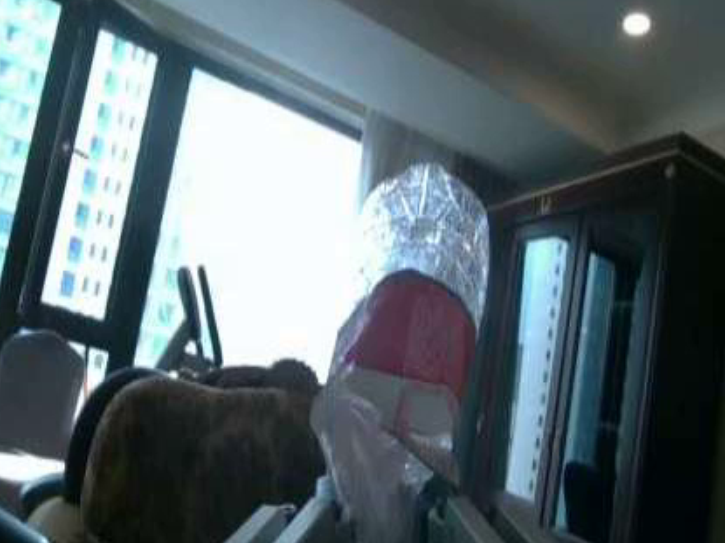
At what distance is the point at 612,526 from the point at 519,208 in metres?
1.404

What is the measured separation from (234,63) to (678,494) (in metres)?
2.796

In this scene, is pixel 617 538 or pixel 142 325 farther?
pixel 142 325

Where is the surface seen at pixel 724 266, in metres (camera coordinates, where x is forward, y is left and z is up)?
(2.350, -1.463, 0.013)

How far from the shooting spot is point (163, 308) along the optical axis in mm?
3210

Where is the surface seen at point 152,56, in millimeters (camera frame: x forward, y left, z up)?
(3247, 1197, 918)

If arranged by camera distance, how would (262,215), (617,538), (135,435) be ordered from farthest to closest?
(262,215)
(617,538)
(135,435)

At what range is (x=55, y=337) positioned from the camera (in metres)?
2.650

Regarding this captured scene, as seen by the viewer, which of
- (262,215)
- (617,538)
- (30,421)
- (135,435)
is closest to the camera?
(135,435)

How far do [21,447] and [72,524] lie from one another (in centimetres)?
166.9

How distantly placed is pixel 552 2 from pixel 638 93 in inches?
27.74

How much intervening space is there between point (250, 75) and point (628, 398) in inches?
96.21

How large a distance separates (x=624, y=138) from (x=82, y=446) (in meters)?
2.806

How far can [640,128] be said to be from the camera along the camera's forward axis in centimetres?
301.6

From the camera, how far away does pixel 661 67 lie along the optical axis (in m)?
2.610

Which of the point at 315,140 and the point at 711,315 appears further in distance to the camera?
the point at 315,140

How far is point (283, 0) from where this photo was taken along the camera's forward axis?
2.614m

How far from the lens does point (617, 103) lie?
2964 millimetres

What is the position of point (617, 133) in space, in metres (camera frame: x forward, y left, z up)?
(3.057, -1.336, 0.540)

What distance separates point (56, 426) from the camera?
261.2 centimetres

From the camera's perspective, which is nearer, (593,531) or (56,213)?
(593,531)

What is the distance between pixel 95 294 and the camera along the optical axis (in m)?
3.078

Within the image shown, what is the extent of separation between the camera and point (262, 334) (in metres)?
3.396
